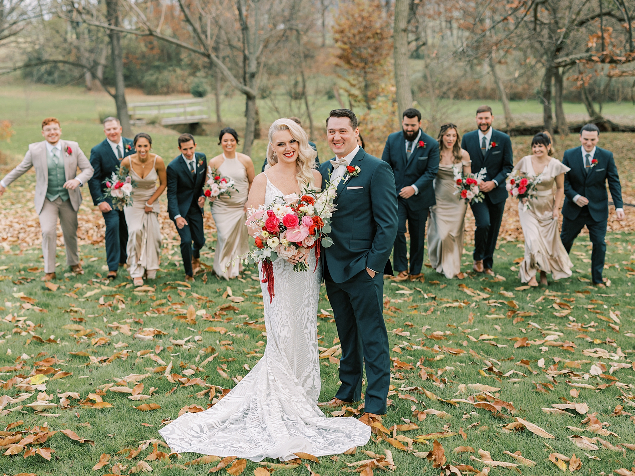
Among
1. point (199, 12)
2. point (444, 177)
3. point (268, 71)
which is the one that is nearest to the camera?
point (444, 177)

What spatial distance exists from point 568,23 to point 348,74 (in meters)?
11.1

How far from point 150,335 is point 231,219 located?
2945 mm

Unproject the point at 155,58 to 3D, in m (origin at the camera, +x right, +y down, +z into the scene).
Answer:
(-13.98, -15.54, 46.04)

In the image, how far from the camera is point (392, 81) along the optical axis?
22.2 m

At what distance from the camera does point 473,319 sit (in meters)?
7.40

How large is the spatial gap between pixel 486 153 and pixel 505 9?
51.2ft

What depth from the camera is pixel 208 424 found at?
444 centimetres

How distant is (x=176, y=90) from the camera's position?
45378 mm

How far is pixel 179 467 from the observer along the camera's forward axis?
396cm

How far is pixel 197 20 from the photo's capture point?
72.5 ft

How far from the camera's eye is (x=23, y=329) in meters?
6.84

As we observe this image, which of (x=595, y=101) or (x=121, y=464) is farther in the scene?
(x=595, y=101)

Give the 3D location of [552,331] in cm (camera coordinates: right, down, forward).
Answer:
(300, 120, 696)

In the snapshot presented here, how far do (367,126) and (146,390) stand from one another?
16.5 meters

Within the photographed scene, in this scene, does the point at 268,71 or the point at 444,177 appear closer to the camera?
the point at 444,177

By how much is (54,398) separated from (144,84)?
4690 centimetres

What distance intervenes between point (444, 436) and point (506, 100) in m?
26.7

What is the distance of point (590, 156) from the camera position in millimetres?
8787

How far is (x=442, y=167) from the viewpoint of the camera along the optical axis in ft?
31.0

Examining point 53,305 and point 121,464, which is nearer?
point 121,464

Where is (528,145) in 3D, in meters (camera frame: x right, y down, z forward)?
(10.25, -4.52, 26.40)

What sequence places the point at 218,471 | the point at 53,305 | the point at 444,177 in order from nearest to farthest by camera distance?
the point at 218,471 → the point at 53,305 → the point at 444,177
